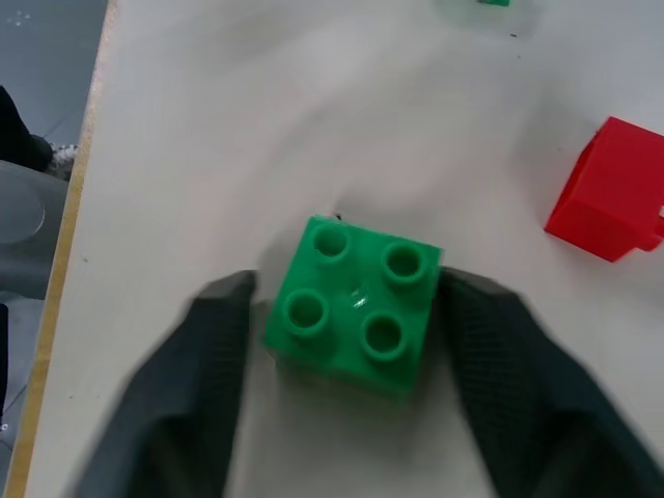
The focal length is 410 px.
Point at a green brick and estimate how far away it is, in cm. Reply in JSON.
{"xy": [351, 310], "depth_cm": 8.7}
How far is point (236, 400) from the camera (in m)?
0.082
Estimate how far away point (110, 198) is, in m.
0.124
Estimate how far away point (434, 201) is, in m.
0.122
